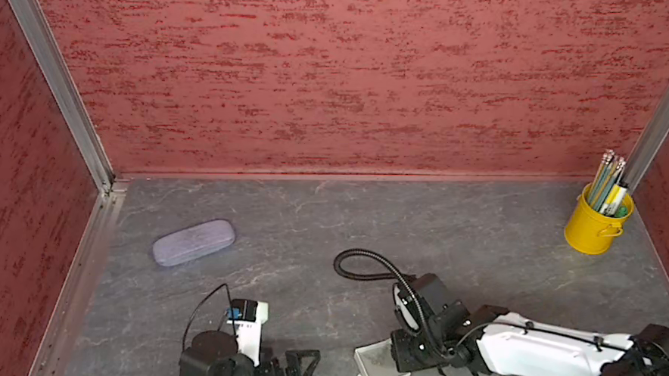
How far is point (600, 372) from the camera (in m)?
0.512
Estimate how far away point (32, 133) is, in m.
0.989
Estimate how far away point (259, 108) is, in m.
1.120
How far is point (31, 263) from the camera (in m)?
0.993
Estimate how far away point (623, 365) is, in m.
0.496
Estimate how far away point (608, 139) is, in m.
1.188
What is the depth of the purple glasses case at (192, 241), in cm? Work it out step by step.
Physical span ~ 17.1 cm
Endpoints: (150, 255), (235, 227)
Span in the image = sqrt((235 - 150)**2 + (255 - 227)**2) = 89 px
Focal length ~ 550 px
Distance from the camera = focal length * physical span / span in the image = 550 * 17.1 / 89 = 105.7 cm
